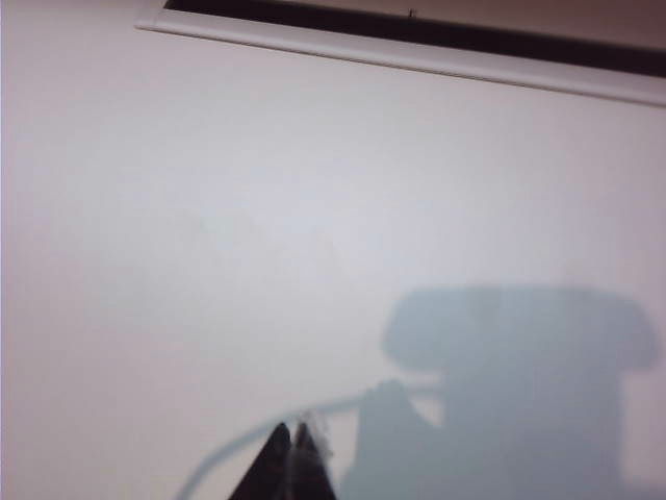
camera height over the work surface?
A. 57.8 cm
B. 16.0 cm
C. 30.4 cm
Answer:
B
